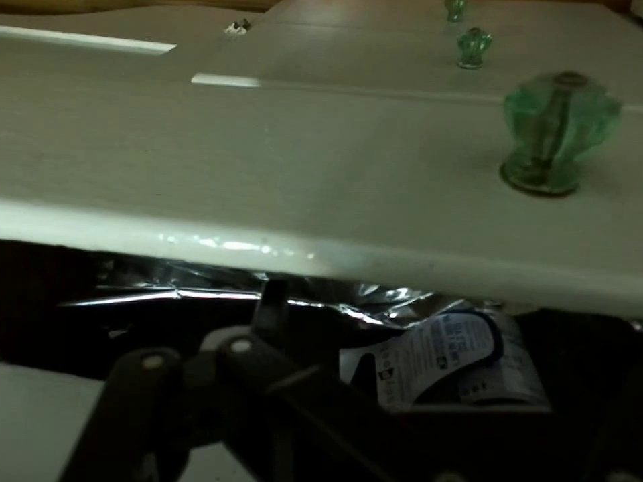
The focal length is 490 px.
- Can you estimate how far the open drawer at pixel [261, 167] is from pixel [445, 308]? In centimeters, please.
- about 13.5 centimeters
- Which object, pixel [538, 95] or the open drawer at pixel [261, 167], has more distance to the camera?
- the open drawer at pixel [261, 167]
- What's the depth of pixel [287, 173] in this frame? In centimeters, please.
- about 15.4 centimeters
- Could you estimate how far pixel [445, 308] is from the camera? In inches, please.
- about 9.8 inches
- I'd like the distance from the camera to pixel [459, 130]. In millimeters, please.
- about 183 millimeters
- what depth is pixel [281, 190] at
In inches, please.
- about 5.7 inches
